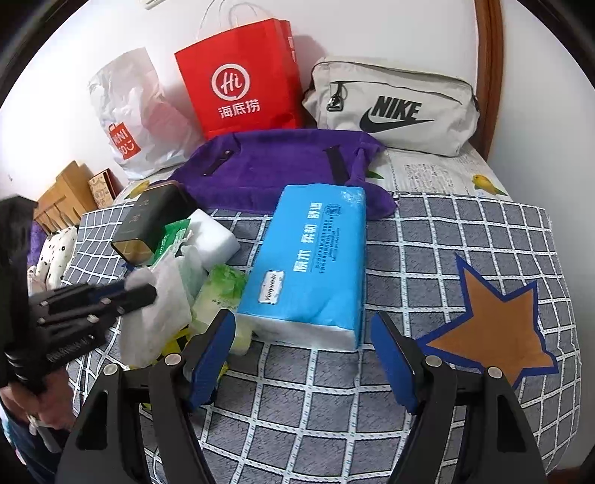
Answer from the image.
Can you tell how far the blue tissue pack seen at [310, 260] is from the camera?
about 17.6 centimeters
The point at [392, 179] is how far from the camera?
about 32.9 centimeters
Can you see whether the point at [396, 154] or the point at [424, 317] is farther from the camera?
the point at [396, 154]
